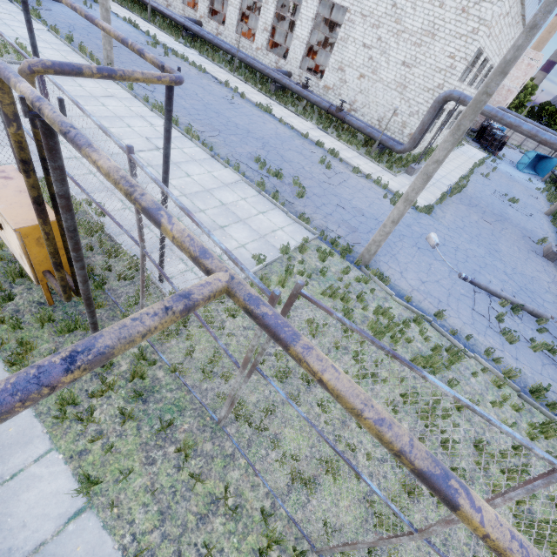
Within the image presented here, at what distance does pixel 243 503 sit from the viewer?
14.9 ft

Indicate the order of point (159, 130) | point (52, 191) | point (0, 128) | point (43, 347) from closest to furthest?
point (52, 191), point (43, 347), point (0, 128), point (159, 130)

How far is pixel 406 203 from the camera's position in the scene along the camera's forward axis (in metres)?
8.59

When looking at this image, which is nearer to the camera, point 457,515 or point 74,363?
point 74,363

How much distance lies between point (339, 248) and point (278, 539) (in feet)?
27.6

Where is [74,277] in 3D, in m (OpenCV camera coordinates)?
(-3.33, -0.02, 4.54)

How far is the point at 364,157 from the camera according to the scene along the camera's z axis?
1994 centimetres

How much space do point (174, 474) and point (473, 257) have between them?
15.7 meters

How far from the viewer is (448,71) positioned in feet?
66.5

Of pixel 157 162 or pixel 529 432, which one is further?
pixel 157 162

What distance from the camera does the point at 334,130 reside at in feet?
73.0

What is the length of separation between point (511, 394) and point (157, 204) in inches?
424

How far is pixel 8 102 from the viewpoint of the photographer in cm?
268

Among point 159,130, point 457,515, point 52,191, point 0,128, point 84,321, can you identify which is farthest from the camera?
point 159,130

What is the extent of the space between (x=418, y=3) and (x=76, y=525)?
101ft

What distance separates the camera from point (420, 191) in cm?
831

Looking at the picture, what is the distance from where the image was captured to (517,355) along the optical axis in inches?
380

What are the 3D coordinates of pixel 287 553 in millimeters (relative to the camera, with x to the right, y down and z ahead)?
(141, 4236, 4297)

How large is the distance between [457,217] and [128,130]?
18.7 m

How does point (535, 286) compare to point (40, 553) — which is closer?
point (40, 553)

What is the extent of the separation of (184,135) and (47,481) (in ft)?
43.2

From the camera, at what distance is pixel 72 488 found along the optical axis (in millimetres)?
4027

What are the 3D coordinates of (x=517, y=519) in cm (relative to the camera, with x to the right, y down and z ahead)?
(497, 500, 579)
